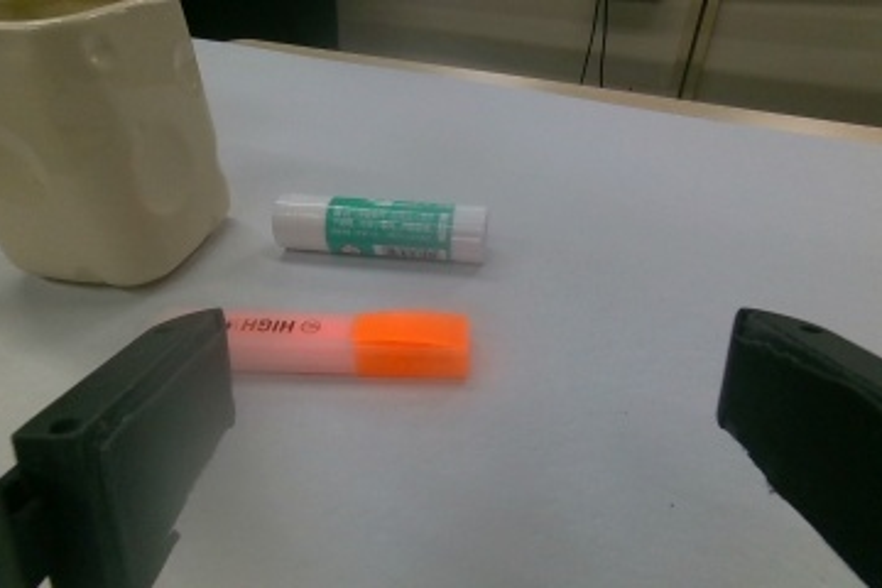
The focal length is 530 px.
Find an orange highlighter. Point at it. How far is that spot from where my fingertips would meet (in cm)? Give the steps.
Where the fingertips would meet: at (467, 324), depth ~ 11.2 cm
Orange highlighter: at (393, 344), depth ~ 18.2 cm
Forward = object depth - fingertip depth = 18.2 - 11.2 = 7.0 cm
Right of the fingertips ~ -2.0 cm
Down from the fingertips ~ 1.1 cm
Straight-line distance = sqrt(forward**2 + right**2 + down**2) = sqrt(7.0**2 + (-2.0)**2 + 1.1**2) = 7.4 cm
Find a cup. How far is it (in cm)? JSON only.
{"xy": [57, 84], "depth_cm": 17.2}
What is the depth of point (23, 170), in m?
0.192
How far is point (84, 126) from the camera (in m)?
0.182
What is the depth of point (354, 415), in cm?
17.5
